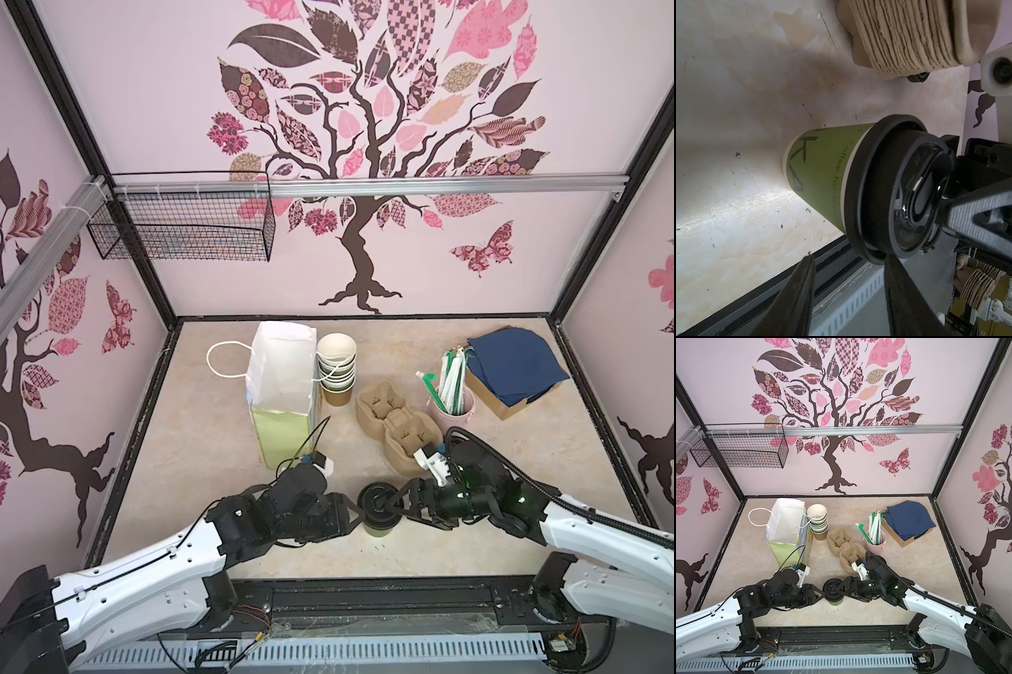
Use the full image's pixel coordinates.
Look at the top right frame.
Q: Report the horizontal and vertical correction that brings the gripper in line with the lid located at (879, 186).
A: 1.6 centimetres right and 3.7 centimetres up, roughly.
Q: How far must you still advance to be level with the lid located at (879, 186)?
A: 1.4 centimetres forward.
